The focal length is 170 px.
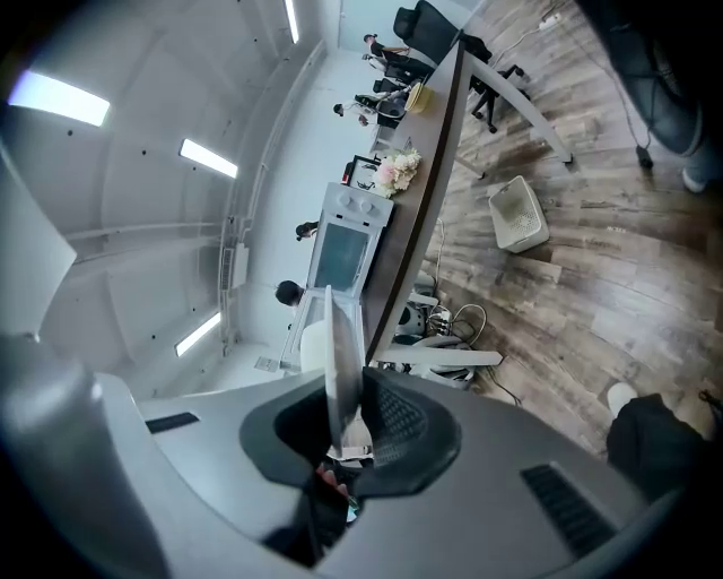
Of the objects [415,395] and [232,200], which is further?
[232,200]

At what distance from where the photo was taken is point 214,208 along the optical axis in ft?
8.807

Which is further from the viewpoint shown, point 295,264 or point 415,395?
point 295,264

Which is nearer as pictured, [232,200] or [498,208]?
[498,208]

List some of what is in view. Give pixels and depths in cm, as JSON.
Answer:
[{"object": "dish", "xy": [340, 355], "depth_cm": 9.0}, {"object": "microwave", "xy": [345, 242], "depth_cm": 67.8}]

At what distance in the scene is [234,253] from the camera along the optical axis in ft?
9.990

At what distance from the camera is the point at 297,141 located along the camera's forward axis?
294.6 centimetres

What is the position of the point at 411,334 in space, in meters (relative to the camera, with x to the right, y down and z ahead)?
(0.435, 0.405, 1.383)

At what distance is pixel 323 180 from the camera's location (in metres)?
3.339

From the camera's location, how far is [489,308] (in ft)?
2.927

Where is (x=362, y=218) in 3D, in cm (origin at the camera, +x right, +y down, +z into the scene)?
(0.6, -24.6, 59.7)

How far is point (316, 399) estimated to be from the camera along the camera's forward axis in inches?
2.88

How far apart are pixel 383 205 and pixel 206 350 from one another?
4615mm

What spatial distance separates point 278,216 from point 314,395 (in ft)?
13.834

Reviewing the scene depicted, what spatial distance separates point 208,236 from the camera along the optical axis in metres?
2.623

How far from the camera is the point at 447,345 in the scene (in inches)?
36.14

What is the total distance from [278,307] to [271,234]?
1.841 metres

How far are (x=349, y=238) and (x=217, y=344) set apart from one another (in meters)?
4.678
